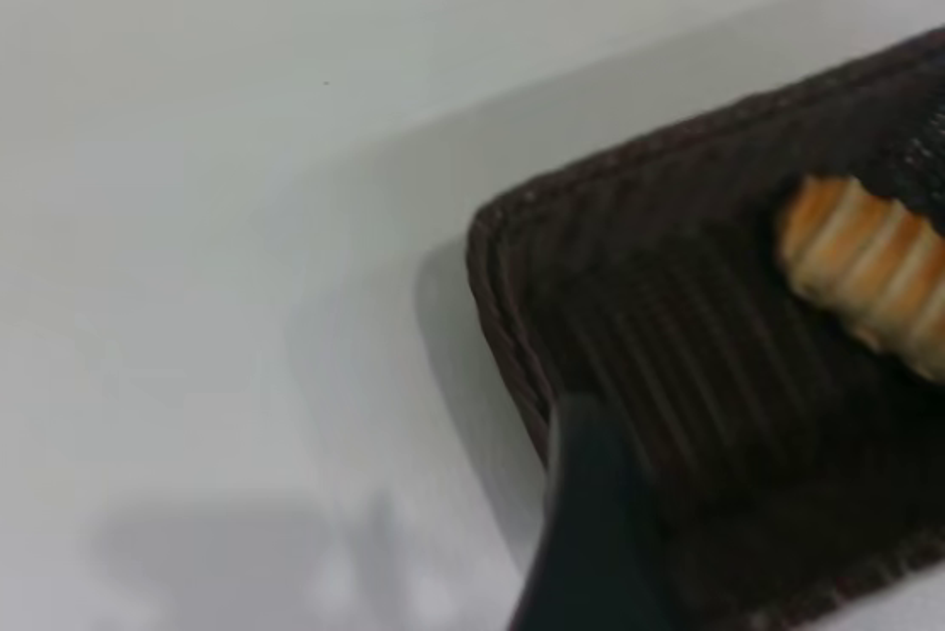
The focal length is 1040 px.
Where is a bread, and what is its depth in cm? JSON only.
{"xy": [869, 274], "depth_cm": 48.0}
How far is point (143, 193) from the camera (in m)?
0.513
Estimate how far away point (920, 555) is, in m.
0.397
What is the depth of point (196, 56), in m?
0.540
